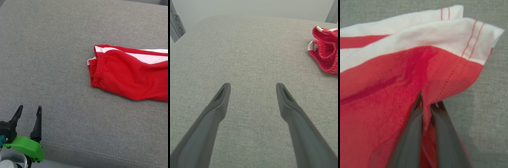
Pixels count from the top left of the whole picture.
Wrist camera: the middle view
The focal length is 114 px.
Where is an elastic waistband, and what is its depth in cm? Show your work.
Position in the image: (336, 53)
Edge pixels: (324, 71), (335, 31)
Span in the image = √((335 - 324)² + (71 - 31)²) = 41 px
Actual span ≈ 7.4 cm
Depth = focal length · actual span / span in the image = 114 · 7.4 / 41 = 20.6 cm
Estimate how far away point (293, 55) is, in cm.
25.8
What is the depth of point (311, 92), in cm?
19.9
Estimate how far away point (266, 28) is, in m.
0.338
